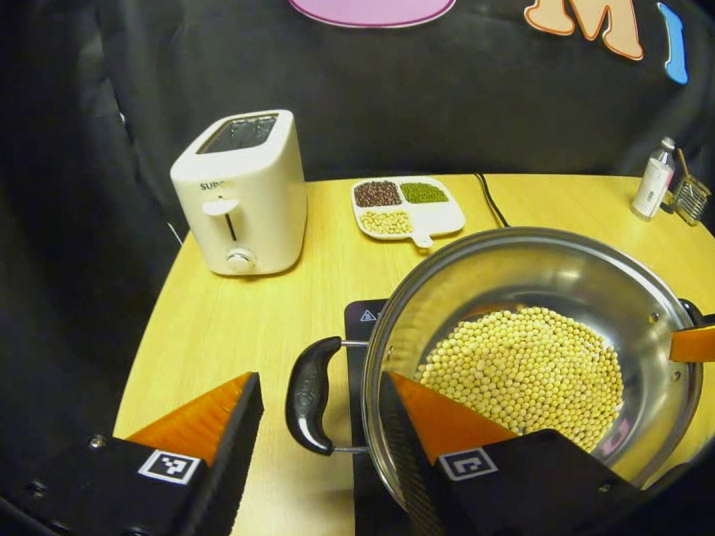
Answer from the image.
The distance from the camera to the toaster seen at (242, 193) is 29.8 cm.
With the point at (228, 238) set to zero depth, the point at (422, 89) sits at 9.7 cm.
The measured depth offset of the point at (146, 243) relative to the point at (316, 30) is 21.2 cm.
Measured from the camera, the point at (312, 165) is 54.1 cm away.
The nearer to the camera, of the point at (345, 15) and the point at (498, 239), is the point at (498, 239).
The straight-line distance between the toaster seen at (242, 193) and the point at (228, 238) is 6.7 cm.
